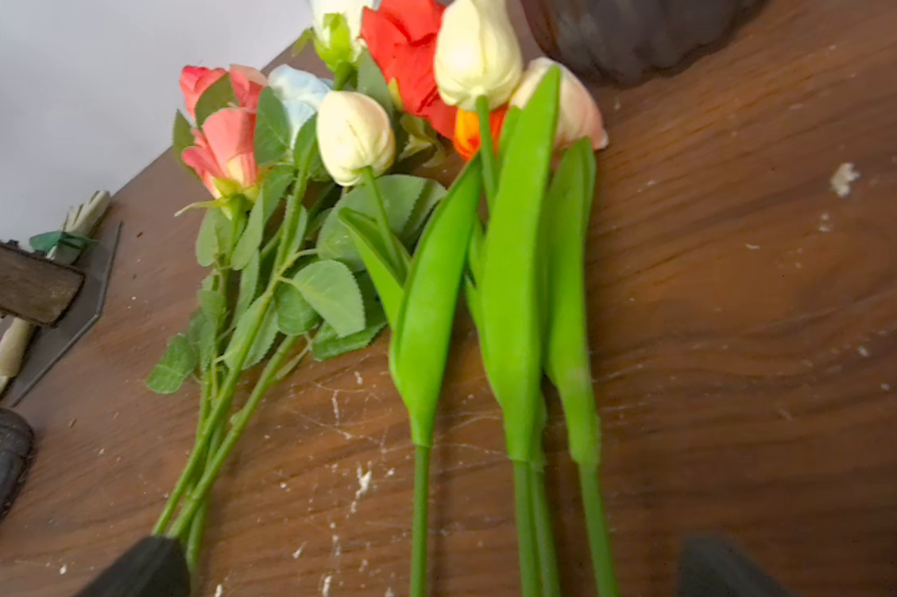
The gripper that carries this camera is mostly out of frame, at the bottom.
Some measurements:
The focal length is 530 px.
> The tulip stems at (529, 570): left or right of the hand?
Right.
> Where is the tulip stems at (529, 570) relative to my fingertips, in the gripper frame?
Right: 2.8 cm, then down: 4.8 cm, then forward: 3.5 cm.
